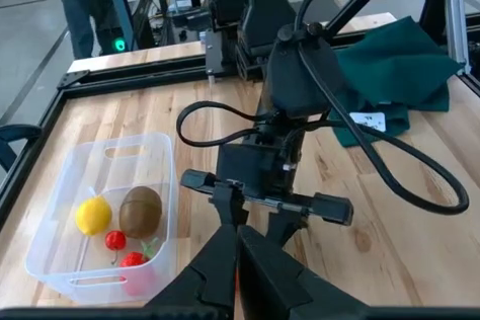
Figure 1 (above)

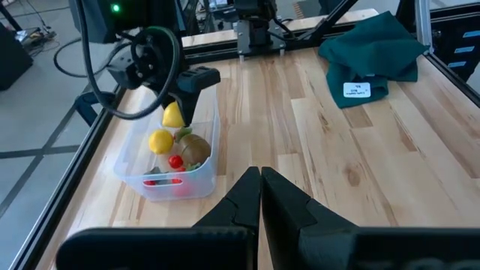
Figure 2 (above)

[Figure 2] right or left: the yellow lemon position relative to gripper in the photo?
left

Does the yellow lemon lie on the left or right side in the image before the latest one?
left

